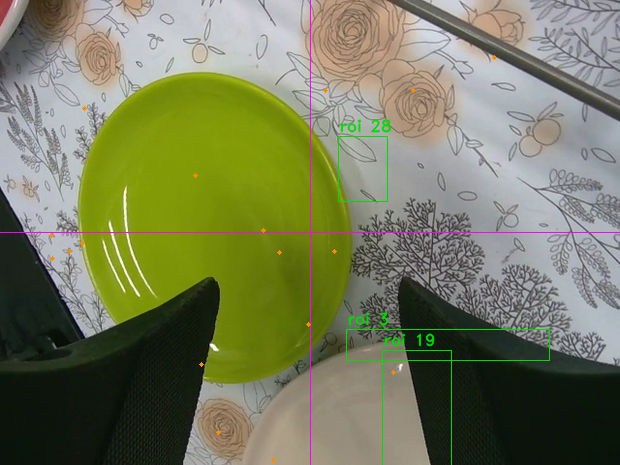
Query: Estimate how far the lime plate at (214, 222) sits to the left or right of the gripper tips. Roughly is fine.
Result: 2 inches to the left
